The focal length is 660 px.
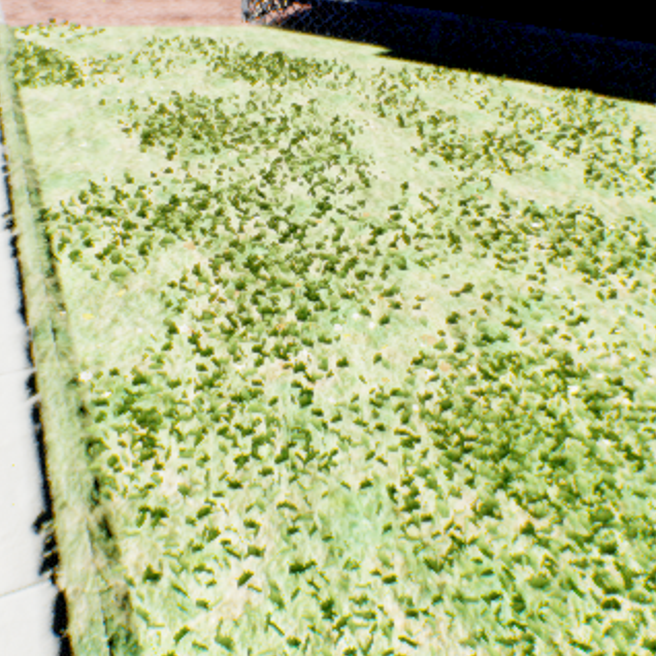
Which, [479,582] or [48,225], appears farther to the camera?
[48,225]

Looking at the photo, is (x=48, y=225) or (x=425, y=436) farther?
(x=48, y=225)

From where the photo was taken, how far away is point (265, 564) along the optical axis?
425 centimetres

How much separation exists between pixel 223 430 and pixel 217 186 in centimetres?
409

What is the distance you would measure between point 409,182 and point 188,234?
11.1 ft

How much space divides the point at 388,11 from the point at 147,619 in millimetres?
14440

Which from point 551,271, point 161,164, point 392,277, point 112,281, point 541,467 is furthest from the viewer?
point 161,164

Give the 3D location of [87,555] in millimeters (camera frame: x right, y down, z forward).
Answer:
(-1368, 1247, 4030)

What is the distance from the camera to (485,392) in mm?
5647

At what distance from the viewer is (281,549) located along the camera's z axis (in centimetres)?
428

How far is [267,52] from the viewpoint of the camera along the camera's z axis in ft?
45.3

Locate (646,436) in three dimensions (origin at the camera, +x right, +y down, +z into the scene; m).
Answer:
(2.42, 0.77, 5.37)

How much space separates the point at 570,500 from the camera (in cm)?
486

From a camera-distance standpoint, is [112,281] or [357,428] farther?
[112,281]

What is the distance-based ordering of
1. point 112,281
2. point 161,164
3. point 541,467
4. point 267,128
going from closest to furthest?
point 541,467 → point 112,281 → point 161,164 → point 267,128

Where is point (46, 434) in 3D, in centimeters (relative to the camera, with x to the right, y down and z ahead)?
(-192, 69, 467)

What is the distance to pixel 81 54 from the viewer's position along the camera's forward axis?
12278mm

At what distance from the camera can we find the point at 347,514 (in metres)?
4.59

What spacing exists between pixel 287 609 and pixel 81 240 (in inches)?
173

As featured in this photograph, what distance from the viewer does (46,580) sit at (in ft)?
12.8

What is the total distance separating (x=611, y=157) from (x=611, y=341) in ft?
17.7

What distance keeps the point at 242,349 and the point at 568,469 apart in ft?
8.73

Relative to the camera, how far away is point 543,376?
19.4 feet
